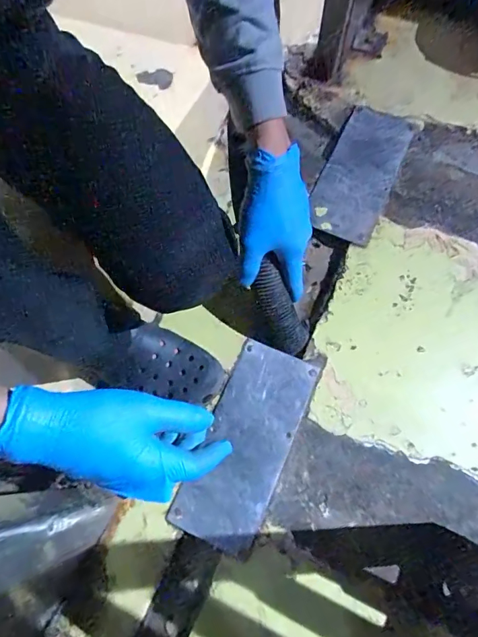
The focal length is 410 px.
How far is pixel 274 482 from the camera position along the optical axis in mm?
524

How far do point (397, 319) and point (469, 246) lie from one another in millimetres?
168

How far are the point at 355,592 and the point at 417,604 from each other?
0.071m

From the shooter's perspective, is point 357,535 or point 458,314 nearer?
point 357,535

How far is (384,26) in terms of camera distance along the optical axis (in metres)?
0.791

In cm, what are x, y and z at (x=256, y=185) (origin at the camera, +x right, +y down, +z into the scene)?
(2.0, -14.6, 45.5)

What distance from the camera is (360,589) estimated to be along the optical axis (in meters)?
0.483

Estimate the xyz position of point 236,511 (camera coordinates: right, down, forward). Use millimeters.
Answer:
(-3, 238, 510)

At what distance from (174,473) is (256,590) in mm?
245

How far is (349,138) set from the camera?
734mm

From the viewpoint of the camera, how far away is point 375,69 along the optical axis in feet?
2.575

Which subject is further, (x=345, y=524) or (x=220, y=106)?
(x=220, y=106)

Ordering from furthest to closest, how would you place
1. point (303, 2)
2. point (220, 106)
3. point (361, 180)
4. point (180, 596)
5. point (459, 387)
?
point (303, 2) > point (220, 106) > point (361, 180) > point (459, 387) > point (180, 596)

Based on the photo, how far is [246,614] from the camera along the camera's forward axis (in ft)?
1.570

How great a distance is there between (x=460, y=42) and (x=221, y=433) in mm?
855

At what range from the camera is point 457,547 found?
1.617ft

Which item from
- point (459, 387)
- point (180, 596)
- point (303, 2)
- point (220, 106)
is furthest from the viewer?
point (303, 2)

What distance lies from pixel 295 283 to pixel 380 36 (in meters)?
0.595

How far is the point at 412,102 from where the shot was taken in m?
0.731

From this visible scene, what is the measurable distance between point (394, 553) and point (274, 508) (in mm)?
151

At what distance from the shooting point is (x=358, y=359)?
57.5 centimetres

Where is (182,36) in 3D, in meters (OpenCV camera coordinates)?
(-0.106, -0.526, 0.772)

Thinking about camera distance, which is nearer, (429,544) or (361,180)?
(429,544)
